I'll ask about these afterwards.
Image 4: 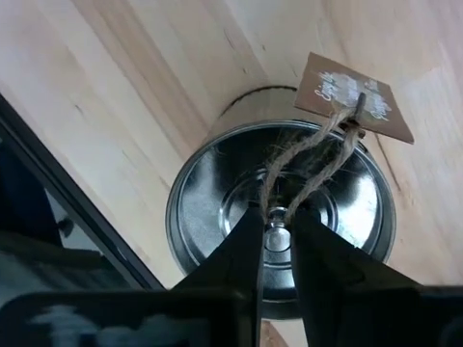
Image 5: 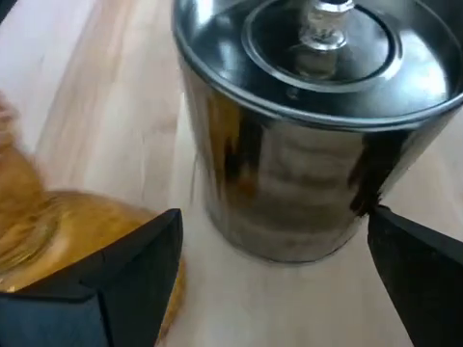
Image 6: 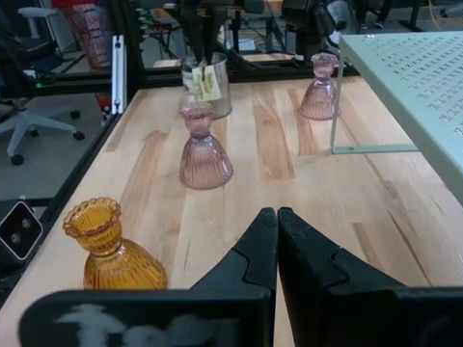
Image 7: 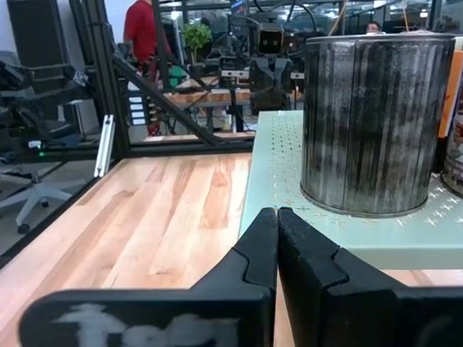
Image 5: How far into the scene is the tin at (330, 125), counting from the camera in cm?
6.0

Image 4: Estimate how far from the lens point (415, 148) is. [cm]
17.6

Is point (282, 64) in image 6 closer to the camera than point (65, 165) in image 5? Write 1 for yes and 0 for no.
0

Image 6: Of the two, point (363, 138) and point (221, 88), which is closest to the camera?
point (363, 138)

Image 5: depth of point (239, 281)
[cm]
12.8

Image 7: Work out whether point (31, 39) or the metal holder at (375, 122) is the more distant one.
point (31, 39)

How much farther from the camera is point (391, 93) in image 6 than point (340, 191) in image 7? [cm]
4.5

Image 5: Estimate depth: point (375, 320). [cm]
11.6

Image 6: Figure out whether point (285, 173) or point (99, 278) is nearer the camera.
point (99, 278)

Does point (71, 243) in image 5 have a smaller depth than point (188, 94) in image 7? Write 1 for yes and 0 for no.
1

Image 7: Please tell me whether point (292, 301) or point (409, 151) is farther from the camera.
point (409, 151)

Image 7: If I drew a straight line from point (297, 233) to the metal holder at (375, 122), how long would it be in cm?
8.8

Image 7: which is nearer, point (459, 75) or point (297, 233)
point (297, 233)

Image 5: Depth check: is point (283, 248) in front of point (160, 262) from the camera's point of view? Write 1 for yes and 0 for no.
0

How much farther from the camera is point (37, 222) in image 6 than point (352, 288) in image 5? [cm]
19.9

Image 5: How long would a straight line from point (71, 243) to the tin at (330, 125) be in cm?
8.3

